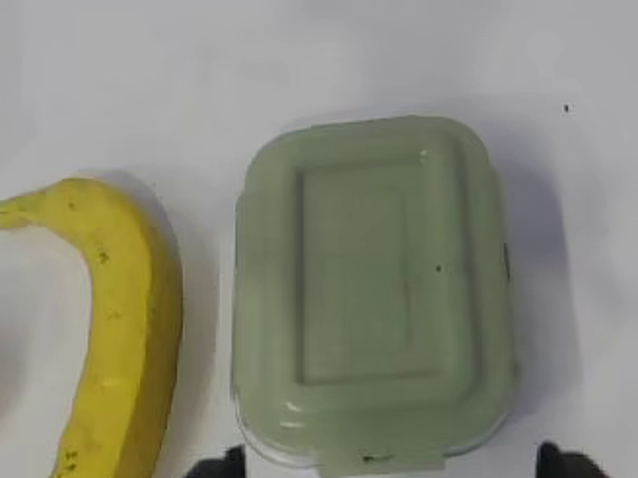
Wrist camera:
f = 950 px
<question>Could you tell me the width of the lunch box in cm?</question>
<answer>10.6cm.</answer>
<question>Looking at this photo, what's the depth of the lunch box in cm?</question>
<answer>35.9cm.</answer>
<question>The lunch box located at [374, 284] to the banana located at [113, 374], how far in cm?</question>
<answer>11.1cm.</answer>
